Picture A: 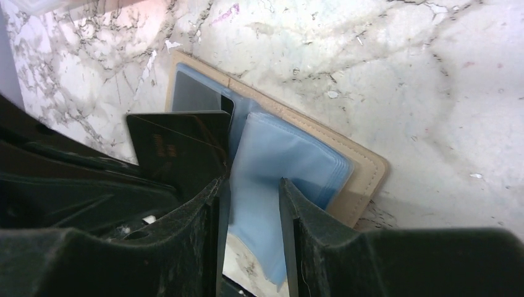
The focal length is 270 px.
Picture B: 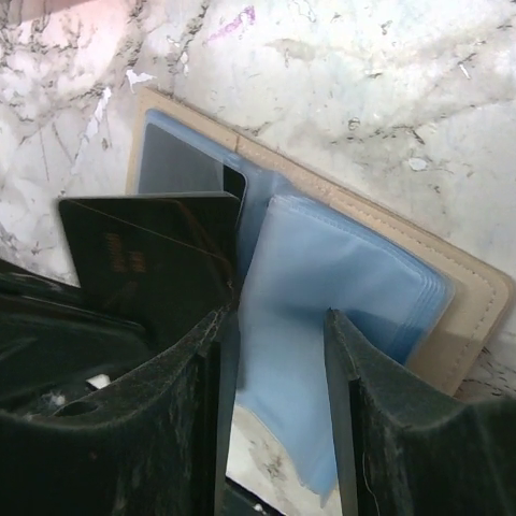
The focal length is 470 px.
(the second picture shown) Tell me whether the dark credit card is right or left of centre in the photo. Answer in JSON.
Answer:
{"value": "left"}
